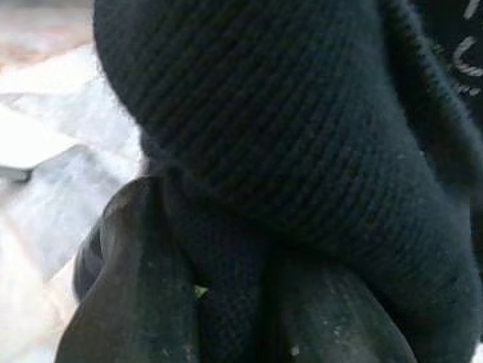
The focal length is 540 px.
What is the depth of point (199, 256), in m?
0.067
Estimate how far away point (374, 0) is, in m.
0.061
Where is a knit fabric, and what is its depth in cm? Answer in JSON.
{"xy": [260, 42], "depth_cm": 5.5}
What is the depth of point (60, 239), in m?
0.870
